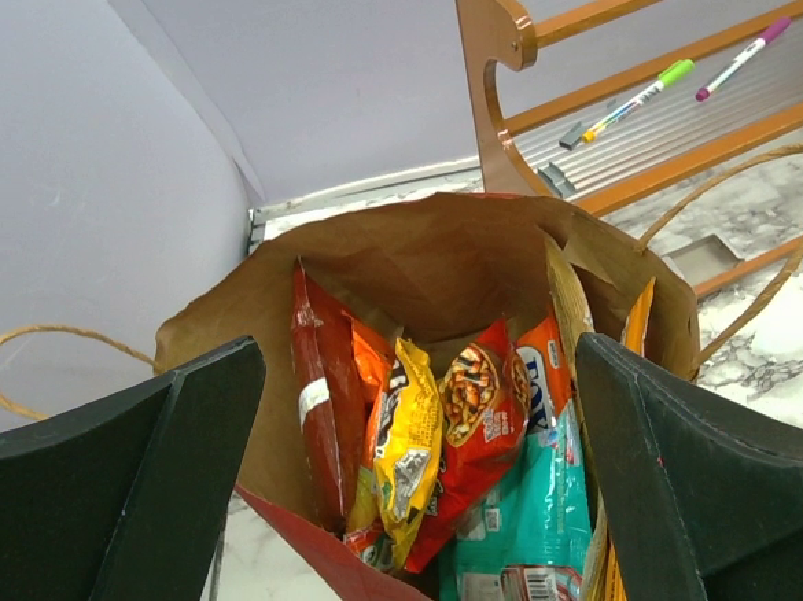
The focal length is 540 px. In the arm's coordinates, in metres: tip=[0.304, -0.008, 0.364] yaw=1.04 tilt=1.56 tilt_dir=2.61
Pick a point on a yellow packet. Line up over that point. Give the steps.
Yellow packet: pixel (409, 423)
Spot straight below the gripper: (489, 531)
Error right in the picture ≈ -0.038 m
Error up in the picture ≈ 0.047 m
Picture right, in the arm's axes = (cos(yaw), sin(yaw)) = (cos(1.04), sin(1.04)) = (0.506, 0.862)
Picture up, in the arm's axes = (-sin(yaw), cos(yaw)) = (-0.862, 0.506)
Move = error right · picture right + error up · picture up = -0.038 · (0.506, 0.862) + 0.047 · (-0.862, 0.506) = (-0.060, -0.009) m
Target = tip + move = (0.304, -0.008) + (-0.060, -0.009) = (0.244, -0.017) m
Length of the move = √((-0.060)² + (-0.009)²) = 0.061 m
Lined up to begin with (within 0.02 m)? 0.061 ≥ 0.02, so no
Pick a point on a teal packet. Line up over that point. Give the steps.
Teal packet: pixel (519, 546)
Spot straight below the gripper: (489, 531)
Error right in the picture ≈ 0.017 m
Error up in the picture ≈ -0.018 m
Picture right, in the arm's axes = (cos(yaw), sin(yaw)) = (cos(1.04), sin(1.04)) = (0.506, 0.862)
Picture up, in the arm's axes = (-sin(yaw), cos(yaw)) = (-0.862, 0.506)
Move = error right · picture right + error up · picture up = 0.017 · (0.506, 0.862) + (-0.018) · (-0.862, 0.506) = (0.024, 0.006) m
Target = tip + move = (0.304, -0.008) + (0.024, 0.006) = (0.328, -0.002) m
Length of the move = √(0.024² + 0.006²) = 0.025 m
Lined up to begin with (within 0.02 m)? 0.025 ≥ 0.02, so no
